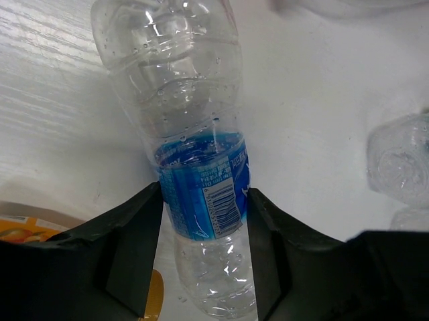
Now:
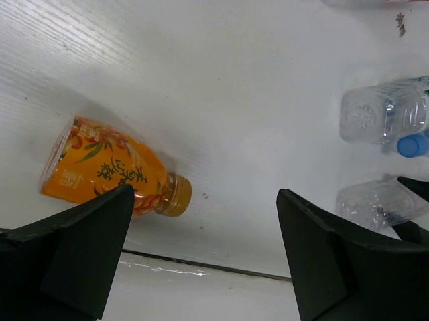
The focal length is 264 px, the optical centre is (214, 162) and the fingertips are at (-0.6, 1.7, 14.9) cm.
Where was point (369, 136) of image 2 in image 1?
[412, 195]
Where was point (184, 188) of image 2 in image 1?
out of view
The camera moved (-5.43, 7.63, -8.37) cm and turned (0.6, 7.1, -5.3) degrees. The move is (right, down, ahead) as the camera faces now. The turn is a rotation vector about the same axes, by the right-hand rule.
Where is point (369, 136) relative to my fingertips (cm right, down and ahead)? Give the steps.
Match in image 1: (412, 195)
Lens distortion: small
Without the rotation = (412, 195) rotated by (-0.6, -7.1, 5.3) degrees = (362, 210)
Shift in y = 210 - 136 = 74 px
Pixels from centre = 210 - 162 = 48 px
Depth = (focal length * move down - pixels from centre * move ahead) / shift = (264 * 7.63 - 48 * (-8.37)) / 74 = (2014.32 - (-401.76)) / 74 = 2416.08 / 74 = 32.6 cm
Right of the camera ≈ 19.3 cm
Down from the camera ≈ -3.3 cm
From the fingertips = (right, down, depth) - fingertips = (19.3, -3.3, 32.6) - (-0.6, 1.7, 14.9) = (19.9, -5.0, 17.7) cm
Between the fingers? no
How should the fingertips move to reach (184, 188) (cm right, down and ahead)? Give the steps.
Match in image 1: out of view, so can't triangulate
Estimated depth ≈ 23.6 cm
Right of the camera = (x - centre x) * depth / focal length = (184 - 214) * 23.6 / 264 = -2.7 cm
Down from the camera = (y - centre y) * depth / focal length = (188 - 162) * 23.6 / 264 = 2.3 cm
From the fingertips = (right, down, depth) - fingertips = (-2.7, 2.3, 23.6) - (-0.6, 1.7, 14.9) = (-2.1, 0.6, 8.7) cm
Between the fingers? no
